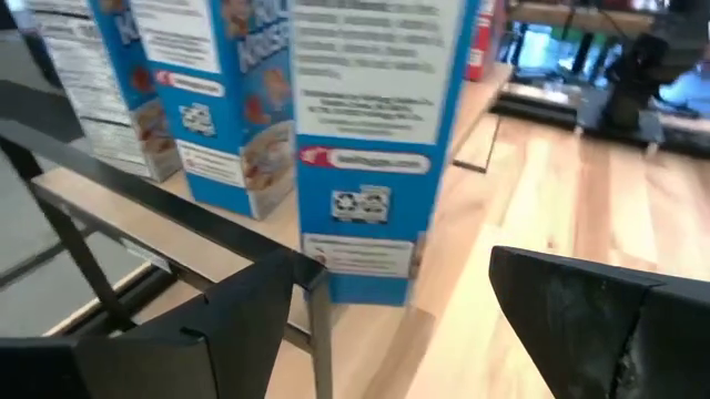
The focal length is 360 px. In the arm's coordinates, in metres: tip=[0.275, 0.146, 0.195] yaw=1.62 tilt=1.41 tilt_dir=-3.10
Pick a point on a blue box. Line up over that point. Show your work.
Blue box: pixel (372, 145)
Going straight down, the gripper lands at: (391, 265)
Offset right in the image ≈ -0.009 m
Offset up in the image ≈ 0.007 m
Image right, in the arm's axes = (cos(yaw), sin(yaw)) = (cos(1.62), sin(1.62)) = (-0.049, 0.999)
Image up, in the arm's axes = (-sin(yaw), cos(yaw)) = (-0.999, -0.049)
Move = offset right × image right + offset up × image up = -0.009 × (-0.049, 0.999) + 0.007 × (-0.999, -0.049) = (-0.007, -0.009) m
Target = tip + move = (0.275, 0.146) + (-0.007, -0.009) = (0.268, 0.137) m
Length of the move = √((-0.007)² + (-0.009)²) = 0.011 m
Lined up already (within 0.02 m)? 0.011 < 0.02, so yes
